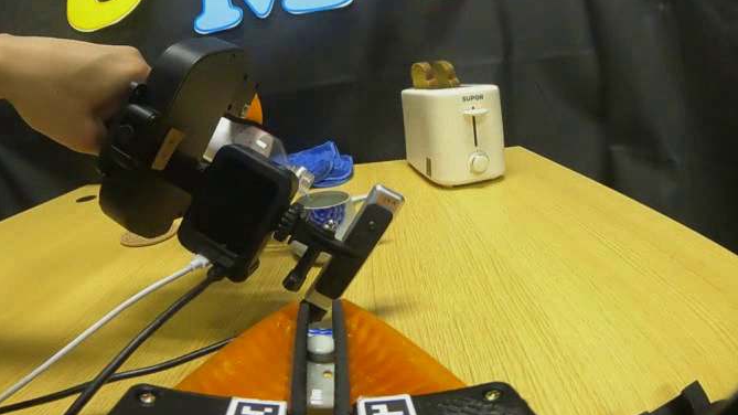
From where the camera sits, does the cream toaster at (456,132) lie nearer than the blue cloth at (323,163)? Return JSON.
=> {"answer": true}
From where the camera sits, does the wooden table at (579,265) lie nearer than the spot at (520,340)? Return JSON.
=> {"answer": false}
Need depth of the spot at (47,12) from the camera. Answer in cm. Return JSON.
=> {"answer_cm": 48.4}
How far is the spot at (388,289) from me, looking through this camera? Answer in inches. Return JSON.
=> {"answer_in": 11.5}
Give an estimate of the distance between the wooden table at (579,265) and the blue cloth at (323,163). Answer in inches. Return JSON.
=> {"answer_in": 17.8}
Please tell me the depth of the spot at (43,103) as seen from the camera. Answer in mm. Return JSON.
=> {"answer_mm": 119}
